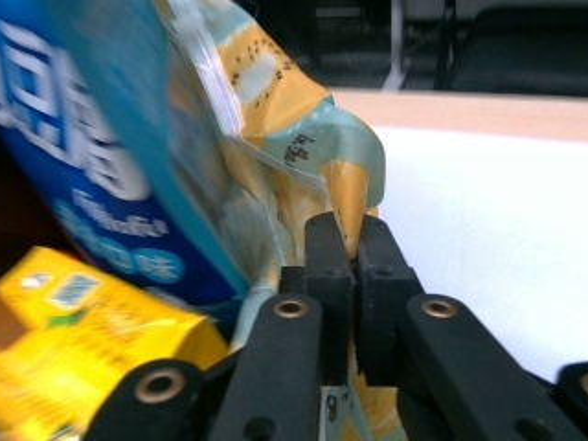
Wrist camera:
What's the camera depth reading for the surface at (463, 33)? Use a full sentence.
Along the camera's viewing axis, the surface at (463, 33) is 35.9 inches out.
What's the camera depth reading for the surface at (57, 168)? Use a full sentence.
Along the camera's viewing axis, the surface at (57, 168) is 5.0 inches out.
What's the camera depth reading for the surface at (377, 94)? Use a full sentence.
Along the camera's viewing axis, the surface at (377, 94) is 15.3 inches out.
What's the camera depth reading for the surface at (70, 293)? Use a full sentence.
Along the camera's viewing axis, the surface at (70, 293) is 4.2 inches out.
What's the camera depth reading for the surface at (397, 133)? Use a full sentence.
Along the camera's viewing axis, the surface at (397, 133) is 12.7 inches out.
